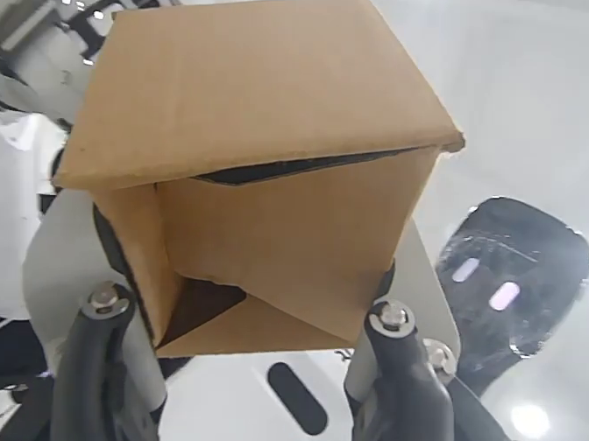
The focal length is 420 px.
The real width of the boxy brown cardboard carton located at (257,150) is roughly 7.5 cm.
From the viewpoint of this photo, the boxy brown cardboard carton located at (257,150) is 8.1 cm away.
